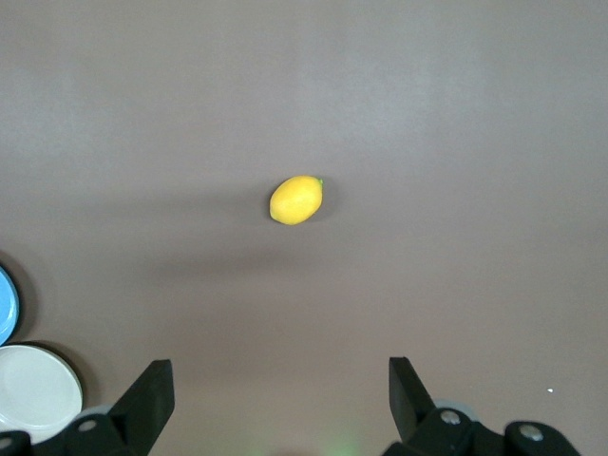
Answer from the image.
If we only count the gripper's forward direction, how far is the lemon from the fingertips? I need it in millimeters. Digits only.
379

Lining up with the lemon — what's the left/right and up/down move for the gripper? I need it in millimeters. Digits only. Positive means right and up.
(+1, +59)

